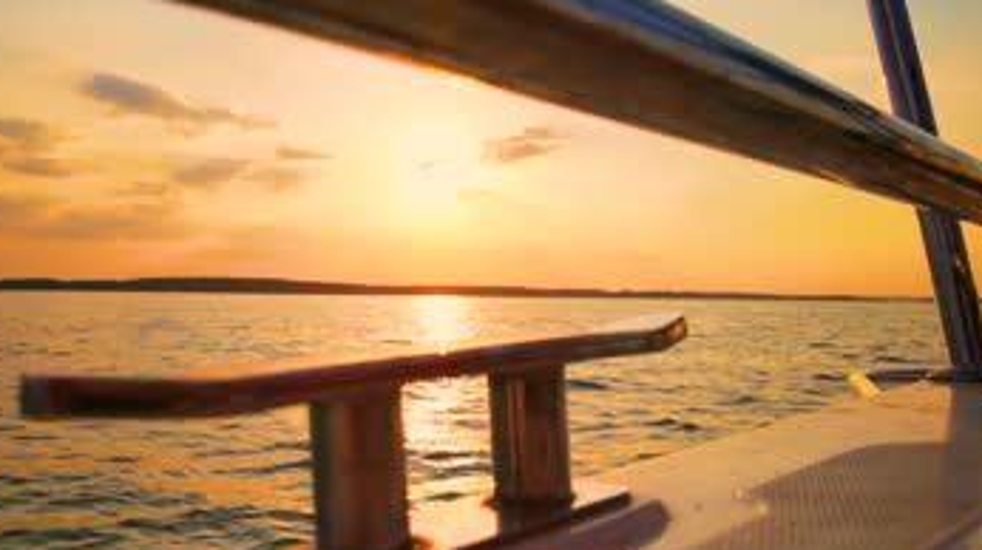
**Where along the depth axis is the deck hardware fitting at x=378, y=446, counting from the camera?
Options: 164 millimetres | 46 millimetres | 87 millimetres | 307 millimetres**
307 millimetres

